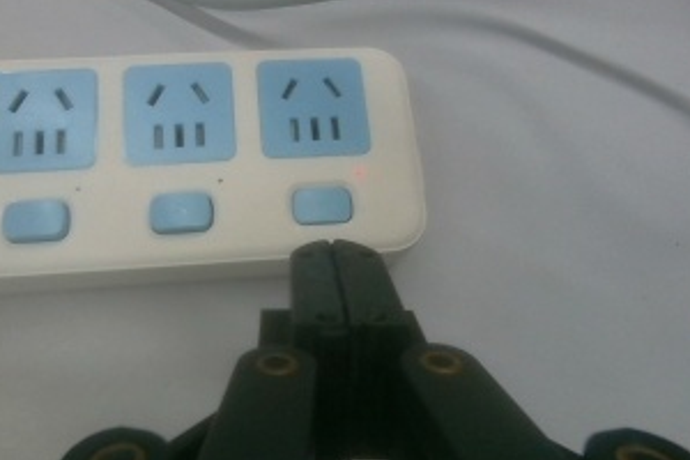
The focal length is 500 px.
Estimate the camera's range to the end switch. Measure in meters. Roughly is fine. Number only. 0.15
